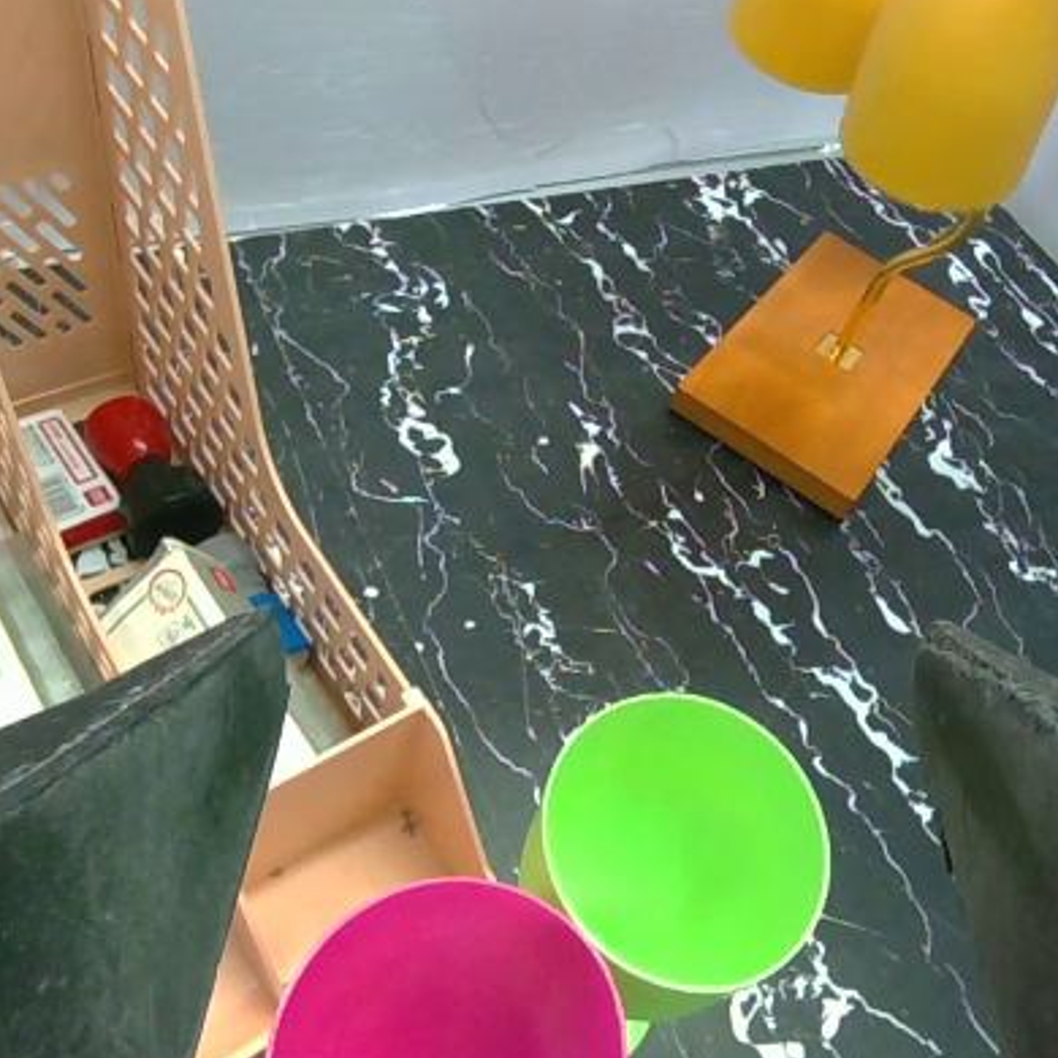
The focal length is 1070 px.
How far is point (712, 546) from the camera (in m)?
0.569
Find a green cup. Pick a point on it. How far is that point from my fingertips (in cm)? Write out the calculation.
Where the fingertips would meet: pixel (594, 649), depth ≈ 14.9 cm
Green cup: pixel (676, 845), depth ≈ 34.1 cm
Ahead = object depth − fingertip depth = 34.1 − 14.9 = 19.2 cm
Right of the fingertips ≈ 2.4 cm
Down from the fingertips ≈ 8.7 cm
Straight-line distance = √(ahead² + right² + down²) = √(19.2² + 2.4² + 8.7²) = 21.2 cm
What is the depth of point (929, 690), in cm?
14.1
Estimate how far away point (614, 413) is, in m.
0.612
